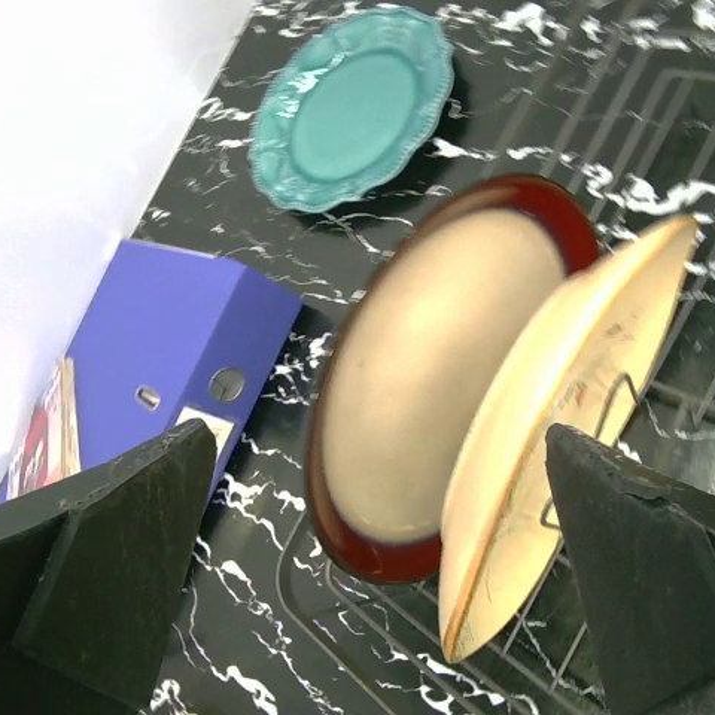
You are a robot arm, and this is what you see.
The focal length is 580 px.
Determine how far the end effector tips are from the red-rimmed cream plate at <434, 328>.
=> Around 0.107 m
Figure out whether the glossy teal plate at <347, 112> lies left or right of the hand.
=> Left
Advance the TCP 0.9 m along its approach direction: would it remain short of the glossy teal plate at <347, 112>?
=> No
Is 0.09 m more than the distance from the fingertips to the cream-yellow plate at <493, 483>?
=> Yes
